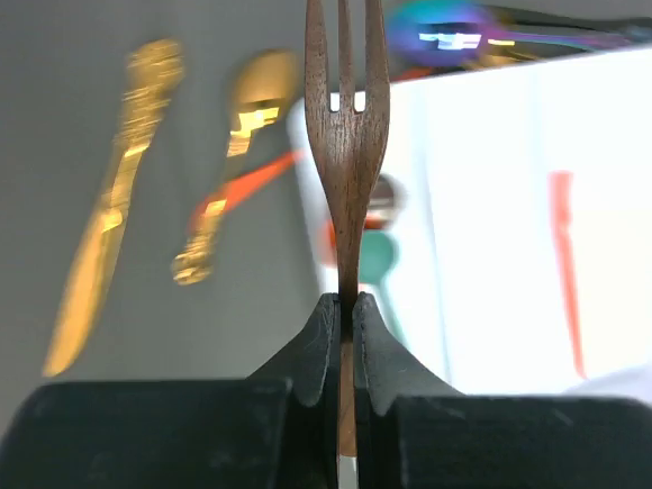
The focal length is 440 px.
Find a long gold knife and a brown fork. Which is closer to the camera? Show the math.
Long gold knife: at (155, 69), depth ≈ 26.3 cm
Brown fork: at (347, 138), depth ≈ 12.5 cm
Depths: 12.5 < 26.3
Closer: brown fork
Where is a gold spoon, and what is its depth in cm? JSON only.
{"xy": [265, 85], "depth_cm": 27.3}
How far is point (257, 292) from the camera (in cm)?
30.6
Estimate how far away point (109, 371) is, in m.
0.299
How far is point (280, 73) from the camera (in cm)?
27.4
